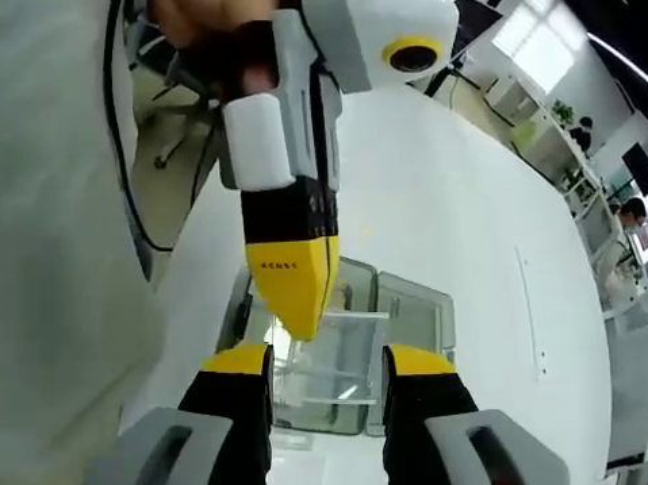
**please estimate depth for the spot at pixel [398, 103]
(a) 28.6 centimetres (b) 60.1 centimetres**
b

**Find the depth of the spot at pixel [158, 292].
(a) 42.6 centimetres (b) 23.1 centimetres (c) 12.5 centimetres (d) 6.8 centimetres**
b

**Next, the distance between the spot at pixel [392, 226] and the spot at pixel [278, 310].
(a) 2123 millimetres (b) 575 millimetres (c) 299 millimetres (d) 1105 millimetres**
c

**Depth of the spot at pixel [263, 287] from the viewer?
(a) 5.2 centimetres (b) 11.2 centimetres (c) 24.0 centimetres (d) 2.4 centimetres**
b

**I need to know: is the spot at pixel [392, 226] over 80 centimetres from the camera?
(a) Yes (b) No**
b

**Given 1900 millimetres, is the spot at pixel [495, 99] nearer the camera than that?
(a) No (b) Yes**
a

